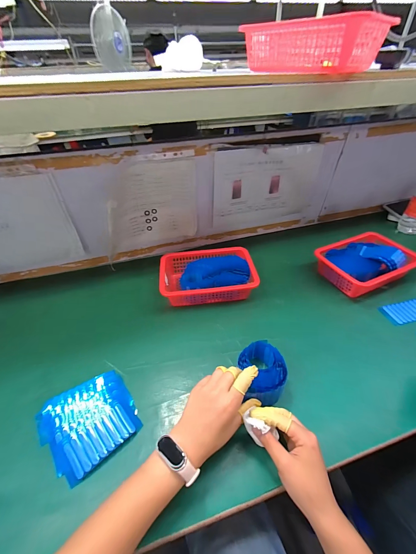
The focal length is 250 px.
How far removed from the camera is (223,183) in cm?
65.9

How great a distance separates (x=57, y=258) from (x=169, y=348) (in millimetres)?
407

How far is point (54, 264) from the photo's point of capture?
67.4 cm

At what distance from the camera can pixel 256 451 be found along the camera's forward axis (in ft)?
1.217

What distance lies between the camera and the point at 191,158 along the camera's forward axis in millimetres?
586

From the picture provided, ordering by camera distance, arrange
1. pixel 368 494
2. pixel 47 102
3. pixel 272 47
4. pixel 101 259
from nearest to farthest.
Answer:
pixel 47 102 < pixel 272 47 < pixel 368 494 < pixel 101 259

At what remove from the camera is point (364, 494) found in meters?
0.540

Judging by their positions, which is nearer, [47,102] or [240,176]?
[47,102]

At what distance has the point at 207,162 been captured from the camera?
23.85 inches

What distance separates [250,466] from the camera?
36.0 cm

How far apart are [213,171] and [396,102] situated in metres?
0.380

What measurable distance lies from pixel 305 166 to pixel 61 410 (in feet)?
2.582

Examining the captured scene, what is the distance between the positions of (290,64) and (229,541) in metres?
0.775

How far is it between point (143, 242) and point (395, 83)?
62.9 cm

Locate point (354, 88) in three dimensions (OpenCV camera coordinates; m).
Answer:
(0.258, -0.331, 0.437)

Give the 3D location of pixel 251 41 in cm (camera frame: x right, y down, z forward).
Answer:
(7.8, -42.5, 44.8)

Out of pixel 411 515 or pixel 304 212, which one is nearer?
pixel 411 515

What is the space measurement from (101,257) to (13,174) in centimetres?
27.4

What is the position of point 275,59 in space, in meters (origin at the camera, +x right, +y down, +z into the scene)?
(0.120, -0.389, 0.444)

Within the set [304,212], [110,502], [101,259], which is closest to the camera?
[110,502]

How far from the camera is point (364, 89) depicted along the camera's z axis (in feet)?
1.448

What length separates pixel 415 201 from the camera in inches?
30.16
